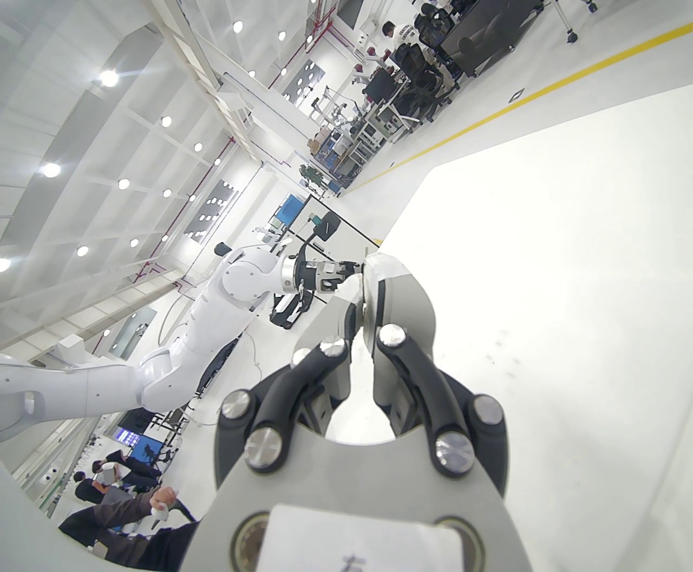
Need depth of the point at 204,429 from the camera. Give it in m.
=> Estimated at 4.1 meters.
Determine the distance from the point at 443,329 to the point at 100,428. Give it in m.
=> Somewhere around 7.8 meters.
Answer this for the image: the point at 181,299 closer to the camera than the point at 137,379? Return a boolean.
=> False
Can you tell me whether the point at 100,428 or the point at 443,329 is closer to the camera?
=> The point at 443,329 is nearer.
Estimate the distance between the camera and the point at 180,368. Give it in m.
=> Its depth is about 0.5 meters.
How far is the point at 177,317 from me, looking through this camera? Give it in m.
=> I'd estimate 6.2 meters.
